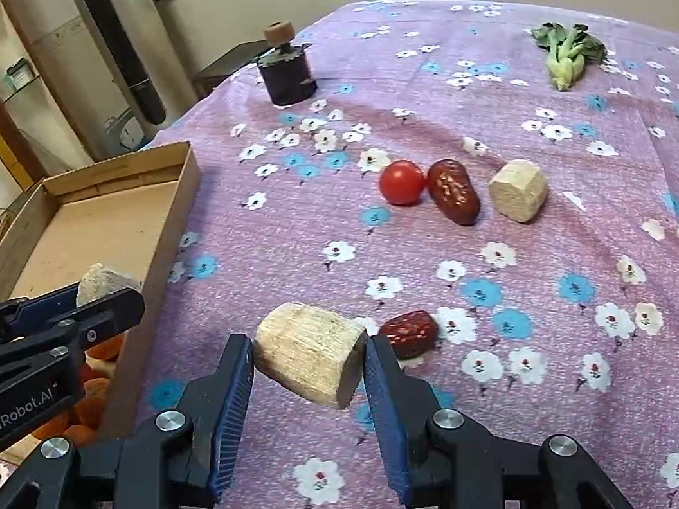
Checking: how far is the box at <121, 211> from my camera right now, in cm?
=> 36.6cm
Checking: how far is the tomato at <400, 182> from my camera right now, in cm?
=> 26.1cm
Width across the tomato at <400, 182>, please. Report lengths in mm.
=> 31mm
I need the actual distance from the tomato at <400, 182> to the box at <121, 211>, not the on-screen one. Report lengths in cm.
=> 26.9cm
